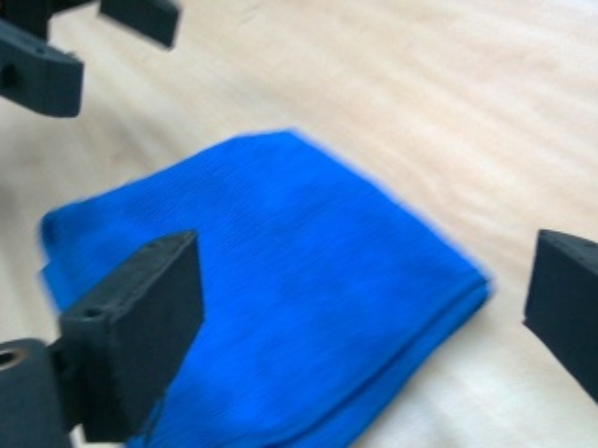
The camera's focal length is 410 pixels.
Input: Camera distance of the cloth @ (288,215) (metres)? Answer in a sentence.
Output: Looking through the camera, the cloth @ (288,215) is about 0.197 m away.
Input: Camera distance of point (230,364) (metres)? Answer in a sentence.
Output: Looking through the camera, point (230,364) is about 0.162 m away.
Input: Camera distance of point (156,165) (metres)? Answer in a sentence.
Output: Looking through the camera, point (156,165) is about 0.263 m away.
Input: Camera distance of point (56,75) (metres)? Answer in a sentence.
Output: Looking through the camera, point (56,75) is about 0.145 m away.
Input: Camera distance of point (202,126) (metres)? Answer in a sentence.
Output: Looking through the camera, point (202,126) is about 0.284 m away.
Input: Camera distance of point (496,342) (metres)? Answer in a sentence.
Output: Looking through the camera, point (496,342) is about 0.160 m away.
